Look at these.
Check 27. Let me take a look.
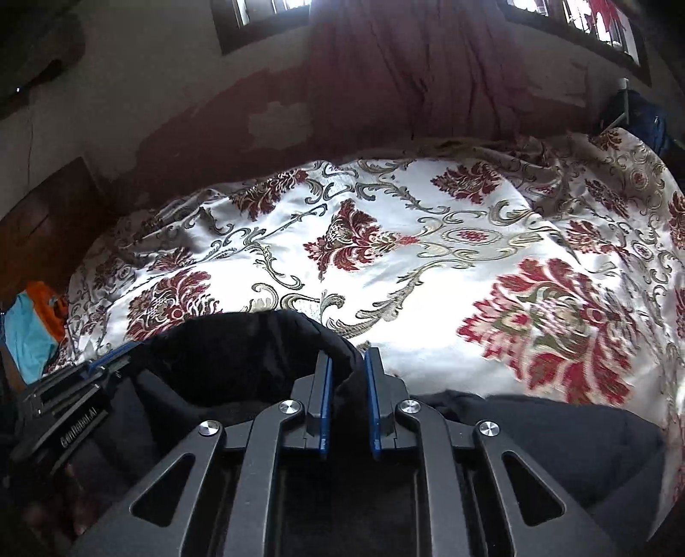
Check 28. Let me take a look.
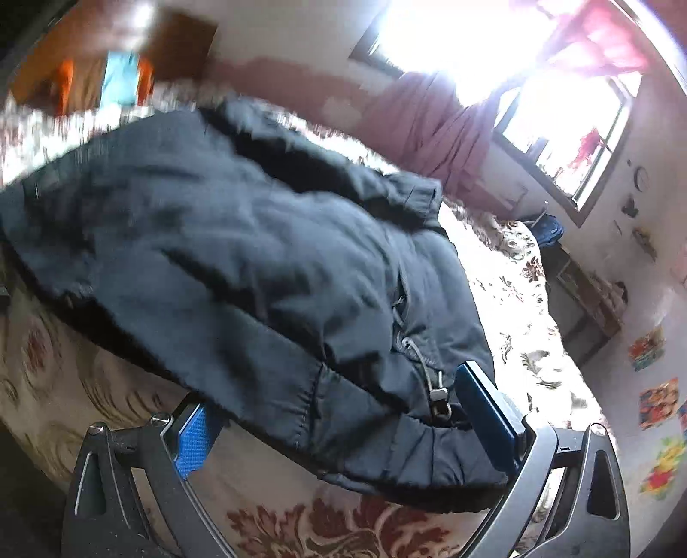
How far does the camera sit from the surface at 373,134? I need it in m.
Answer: 1.197
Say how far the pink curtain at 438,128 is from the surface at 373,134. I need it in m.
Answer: 0.344
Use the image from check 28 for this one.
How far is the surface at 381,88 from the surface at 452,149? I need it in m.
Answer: 0.496
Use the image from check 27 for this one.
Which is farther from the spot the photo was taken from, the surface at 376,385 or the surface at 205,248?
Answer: surface at 205,248
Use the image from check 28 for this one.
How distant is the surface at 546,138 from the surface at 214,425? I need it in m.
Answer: 1.825
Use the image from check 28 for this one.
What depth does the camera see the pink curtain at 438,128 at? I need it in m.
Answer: 1.124
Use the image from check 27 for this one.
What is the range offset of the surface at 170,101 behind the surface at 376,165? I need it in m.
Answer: 0.087
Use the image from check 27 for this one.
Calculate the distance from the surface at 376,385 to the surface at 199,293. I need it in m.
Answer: 0.279
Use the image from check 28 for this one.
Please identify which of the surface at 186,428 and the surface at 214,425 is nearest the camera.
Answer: surface at 186,428
